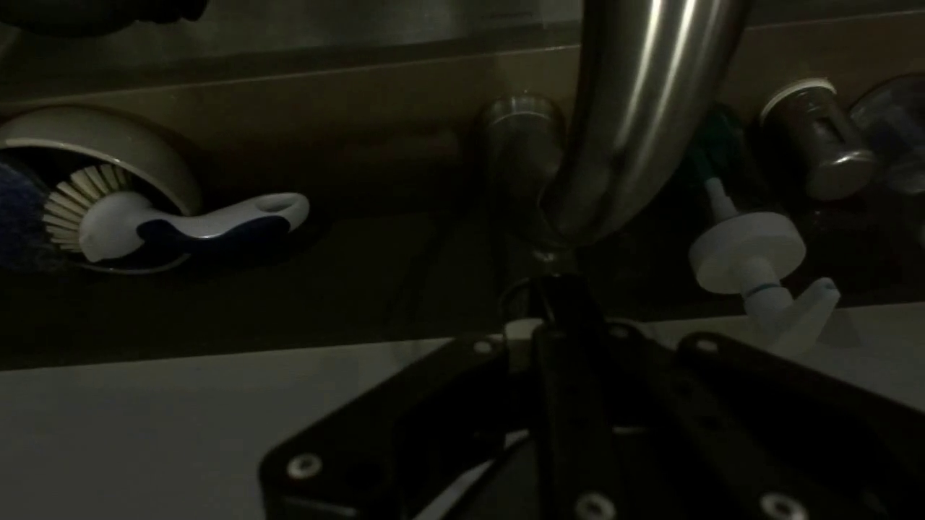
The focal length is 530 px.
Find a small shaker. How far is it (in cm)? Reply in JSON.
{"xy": [807, 125], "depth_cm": 32.7}
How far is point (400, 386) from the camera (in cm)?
10.7
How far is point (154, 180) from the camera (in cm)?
32.8
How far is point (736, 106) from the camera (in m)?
0.354
